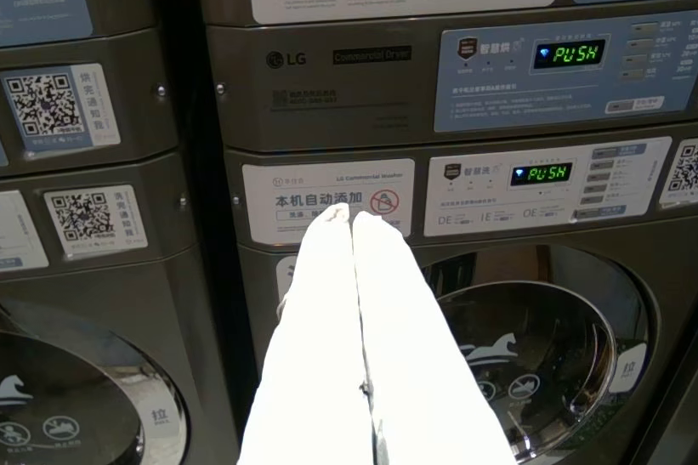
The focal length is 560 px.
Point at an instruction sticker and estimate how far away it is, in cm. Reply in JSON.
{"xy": [293, 192], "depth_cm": 63.9}
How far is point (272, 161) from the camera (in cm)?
61.4
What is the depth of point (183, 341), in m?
0.79
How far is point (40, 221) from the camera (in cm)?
63.5
